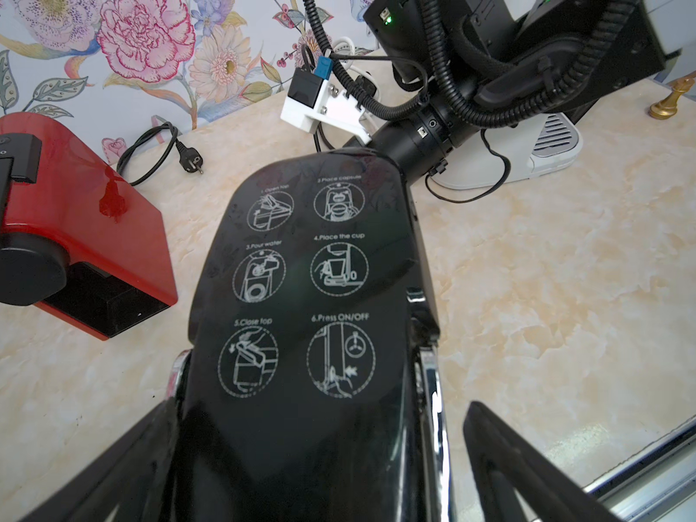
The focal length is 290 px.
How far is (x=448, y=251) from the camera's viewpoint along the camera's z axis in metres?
0.385

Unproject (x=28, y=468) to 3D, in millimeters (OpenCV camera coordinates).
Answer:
(-356, 217, 298)

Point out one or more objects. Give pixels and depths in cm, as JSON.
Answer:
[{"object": "red coffee machine", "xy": [81, 216], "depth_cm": 27.4}]

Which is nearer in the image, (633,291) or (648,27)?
(648,27)

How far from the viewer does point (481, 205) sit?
0.414 meters

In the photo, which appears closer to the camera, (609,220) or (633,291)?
(633,291)

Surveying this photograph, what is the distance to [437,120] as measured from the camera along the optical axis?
235 mm

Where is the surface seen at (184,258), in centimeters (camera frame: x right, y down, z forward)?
(-24.3, -0.4, 41.3)

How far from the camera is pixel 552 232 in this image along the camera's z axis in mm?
387

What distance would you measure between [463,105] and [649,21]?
0.088 meters

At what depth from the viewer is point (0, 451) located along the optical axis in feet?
1.007

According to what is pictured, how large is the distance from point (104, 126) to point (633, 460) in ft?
2.779

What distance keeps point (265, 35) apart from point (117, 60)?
0.264 meters

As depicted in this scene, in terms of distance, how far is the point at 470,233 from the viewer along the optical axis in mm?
394

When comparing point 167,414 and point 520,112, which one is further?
point 520,112

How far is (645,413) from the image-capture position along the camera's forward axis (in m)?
0.291

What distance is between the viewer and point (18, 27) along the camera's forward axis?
1.235 feet

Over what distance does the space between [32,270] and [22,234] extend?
30 mm
